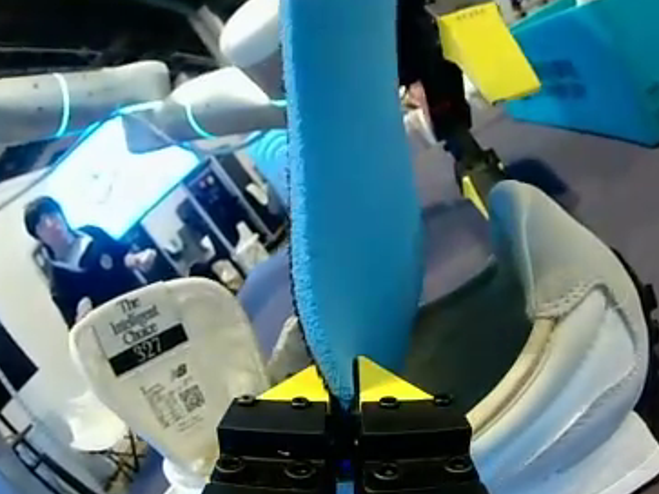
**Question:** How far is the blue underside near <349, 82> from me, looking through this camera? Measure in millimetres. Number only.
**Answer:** 96

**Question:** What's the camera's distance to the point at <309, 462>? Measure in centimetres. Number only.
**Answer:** 7.3

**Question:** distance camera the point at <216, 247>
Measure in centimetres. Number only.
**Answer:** 396.8

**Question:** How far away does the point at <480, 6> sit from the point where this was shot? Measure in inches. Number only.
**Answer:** 4.6

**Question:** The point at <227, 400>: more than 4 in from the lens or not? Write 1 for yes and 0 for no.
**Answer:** 1

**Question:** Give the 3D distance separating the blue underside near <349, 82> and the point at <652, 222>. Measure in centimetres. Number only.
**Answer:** 23.1

